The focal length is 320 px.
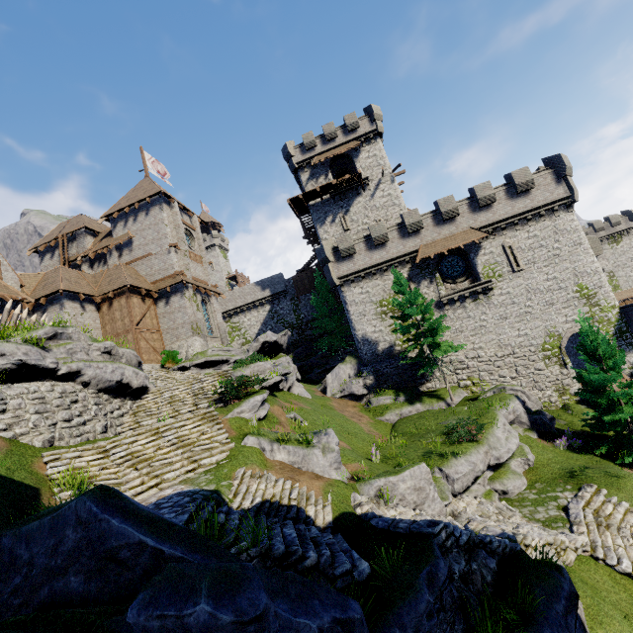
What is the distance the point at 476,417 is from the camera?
17391 mm

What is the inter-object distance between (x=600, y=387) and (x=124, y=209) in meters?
38.7

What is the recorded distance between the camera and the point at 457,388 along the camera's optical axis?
2384 centimetres

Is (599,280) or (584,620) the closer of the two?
(584,620)

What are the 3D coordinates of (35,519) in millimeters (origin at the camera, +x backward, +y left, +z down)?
(-4840, 4303, 3108)

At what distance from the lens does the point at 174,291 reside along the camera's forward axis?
28391mm

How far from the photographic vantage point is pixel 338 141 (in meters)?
35.6

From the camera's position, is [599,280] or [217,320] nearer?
[599,280]

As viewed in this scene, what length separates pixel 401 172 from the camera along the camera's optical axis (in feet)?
115

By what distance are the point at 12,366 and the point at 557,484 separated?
22810mm

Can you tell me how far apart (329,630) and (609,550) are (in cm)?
1180

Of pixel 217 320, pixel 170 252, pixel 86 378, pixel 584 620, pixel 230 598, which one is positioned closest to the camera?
pixel 230 598

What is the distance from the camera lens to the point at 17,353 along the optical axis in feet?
37.6

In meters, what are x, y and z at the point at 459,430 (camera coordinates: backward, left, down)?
(-16.09, -7.27, 5.81)

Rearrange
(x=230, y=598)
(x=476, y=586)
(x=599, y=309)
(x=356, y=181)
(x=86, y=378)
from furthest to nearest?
(x=356, y=181) > (x=599, y=309) > (x=86, y=378) > (x=476, y=586) > (x=230, y=598)

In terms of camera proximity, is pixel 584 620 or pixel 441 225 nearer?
pixel 584 620

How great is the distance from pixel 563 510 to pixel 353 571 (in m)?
11.7

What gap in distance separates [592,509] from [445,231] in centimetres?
2056

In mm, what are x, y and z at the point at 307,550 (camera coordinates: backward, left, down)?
(-6492, 193, 4798)

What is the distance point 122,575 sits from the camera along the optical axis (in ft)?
14.3

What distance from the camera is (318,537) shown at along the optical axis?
287 inches

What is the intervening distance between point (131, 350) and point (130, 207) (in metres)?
19.0

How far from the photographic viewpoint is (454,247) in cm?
2600
